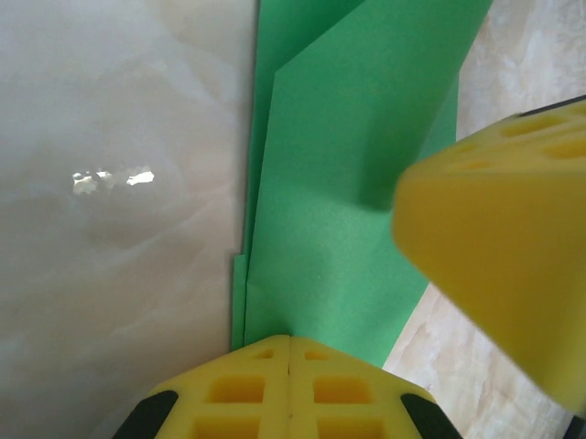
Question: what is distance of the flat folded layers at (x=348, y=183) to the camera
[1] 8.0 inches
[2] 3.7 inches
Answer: 2

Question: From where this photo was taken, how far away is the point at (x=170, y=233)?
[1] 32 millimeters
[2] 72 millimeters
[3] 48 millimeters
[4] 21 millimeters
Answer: 2

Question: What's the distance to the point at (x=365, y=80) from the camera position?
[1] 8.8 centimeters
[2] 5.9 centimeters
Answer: 1

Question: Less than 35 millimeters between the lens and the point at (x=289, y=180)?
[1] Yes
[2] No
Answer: 2

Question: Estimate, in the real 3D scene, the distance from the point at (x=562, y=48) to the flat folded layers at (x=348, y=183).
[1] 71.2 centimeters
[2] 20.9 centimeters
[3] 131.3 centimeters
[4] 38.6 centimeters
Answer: 2

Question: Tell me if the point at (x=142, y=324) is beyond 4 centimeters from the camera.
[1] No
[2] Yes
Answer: 2

